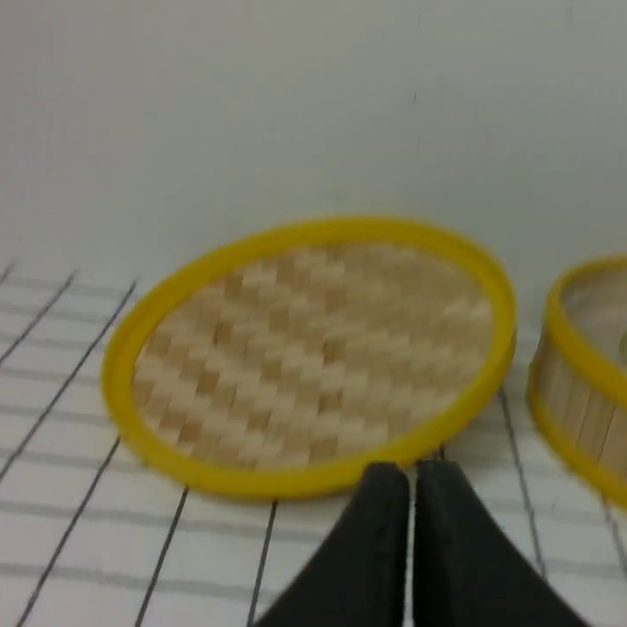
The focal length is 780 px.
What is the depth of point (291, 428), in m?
0.459
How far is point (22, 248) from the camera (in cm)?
62.0
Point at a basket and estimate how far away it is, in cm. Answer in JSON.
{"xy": [307, 358], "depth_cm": 52.1}
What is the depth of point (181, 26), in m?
0.544
